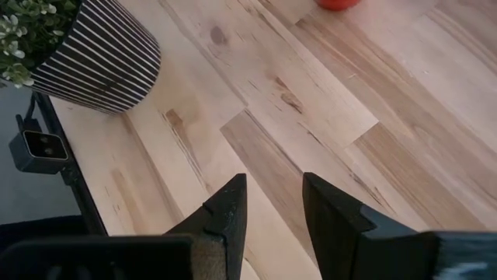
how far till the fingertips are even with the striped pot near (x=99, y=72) 6.6 in or so.
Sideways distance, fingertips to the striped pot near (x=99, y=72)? 6.6 in to the left.
